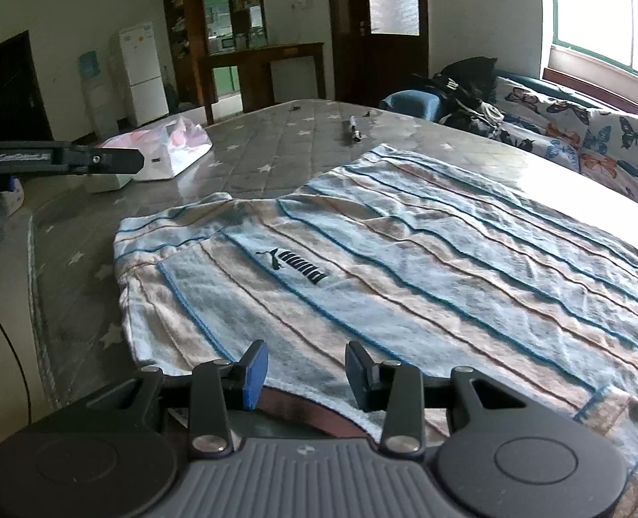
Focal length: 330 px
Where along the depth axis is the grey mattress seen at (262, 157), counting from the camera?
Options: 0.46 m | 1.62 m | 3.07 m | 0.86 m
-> 0.46 m
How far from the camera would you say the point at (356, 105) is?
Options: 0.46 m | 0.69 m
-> 0.69 m
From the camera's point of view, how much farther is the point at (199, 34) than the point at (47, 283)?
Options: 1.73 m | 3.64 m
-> 3.64 m
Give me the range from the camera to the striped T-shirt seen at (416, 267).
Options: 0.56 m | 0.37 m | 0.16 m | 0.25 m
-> 0.25 m
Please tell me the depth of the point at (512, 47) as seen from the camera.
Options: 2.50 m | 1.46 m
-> 1.46 m
